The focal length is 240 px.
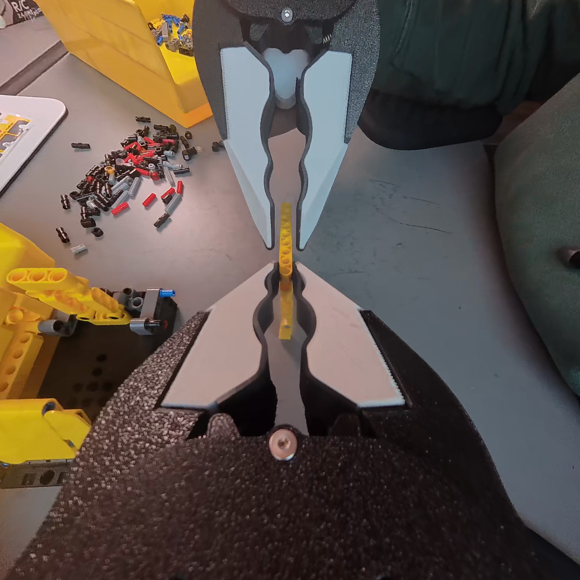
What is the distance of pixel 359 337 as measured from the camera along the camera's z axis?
0.085 meters

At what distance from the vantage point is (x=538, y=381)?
0.568 feet

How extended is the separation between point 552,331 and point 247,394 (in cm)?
20.6

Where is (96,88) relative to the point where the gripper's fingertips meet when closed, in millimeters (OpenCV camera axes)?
(-252, -249, 165)

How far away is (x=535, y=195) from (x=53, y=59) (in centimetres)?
60.6

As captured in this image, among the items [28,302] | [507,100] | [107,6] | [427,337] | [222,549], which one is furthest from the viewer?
[507,100]

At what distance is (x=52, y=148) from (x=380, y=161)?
0.359 meters

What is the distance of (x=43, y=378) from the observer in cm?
14.6

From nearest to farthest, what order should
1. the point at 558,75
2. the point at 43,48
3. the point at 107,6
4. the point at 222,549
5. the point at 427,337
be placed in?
the point at 222,549, the point at 427,337, the point at 107,6, the point at 558,75, the point at 43,48

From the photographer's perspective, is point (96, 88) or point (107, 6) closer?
point (107, 6)

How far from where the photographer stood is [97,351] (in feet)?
0.479

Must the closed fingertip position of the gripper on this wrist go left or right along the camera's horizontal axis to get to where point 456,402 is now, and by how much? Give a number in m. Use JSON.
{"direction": "right", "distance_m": 0.044}

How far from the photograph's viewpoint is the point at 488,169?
0.279 m

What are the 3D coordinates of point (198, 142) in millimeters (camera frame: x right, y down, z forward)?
(-105, -169, 278)

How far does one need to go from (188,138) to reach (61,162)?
0.429ft

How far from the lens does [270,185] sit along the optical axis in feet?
0.830

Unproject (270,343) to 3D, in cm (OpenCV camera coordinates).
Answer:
(-1.4, 3.9, 17.8)

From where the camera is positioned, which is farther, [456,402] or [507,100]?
[507,100]

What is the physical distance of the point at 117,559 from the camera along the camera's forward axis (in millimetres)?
38

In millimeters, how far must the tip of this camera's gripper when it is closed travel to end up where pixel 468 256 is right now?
177

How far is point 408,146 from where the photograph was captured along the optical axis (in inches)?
11.23

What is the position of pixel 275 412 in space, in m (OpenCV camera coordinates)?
(-0.010, 0.079, 0.156)

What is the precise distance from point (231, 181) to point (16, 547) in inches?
11.28

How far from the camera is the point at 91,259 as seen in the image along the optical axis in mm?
203

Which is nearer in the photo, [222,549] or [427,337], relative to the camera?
[222,549]

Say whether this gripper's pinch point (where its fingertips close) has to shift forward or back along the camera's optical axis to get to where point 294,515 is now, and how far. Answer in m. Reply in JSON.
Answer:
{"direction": "back", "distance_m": 0.110}

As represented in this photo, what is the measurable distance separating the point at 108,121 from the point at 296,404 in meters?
0.373
